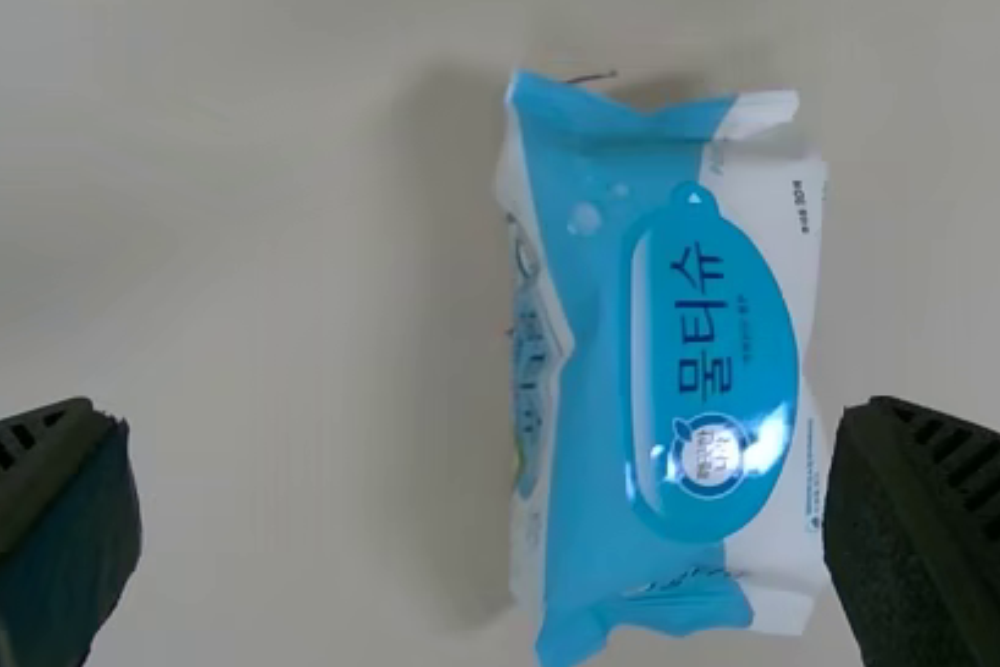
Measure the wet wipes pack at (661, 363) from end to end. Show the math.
True size ≈ 13.6 cm
Endpoints: (661, 111), (661, 631)
Size in the image = 631 - 111 = 520 px
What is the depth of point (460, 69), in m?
0.269
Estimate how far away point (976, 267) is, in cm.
30.2
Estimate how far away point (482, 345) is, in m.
0.267
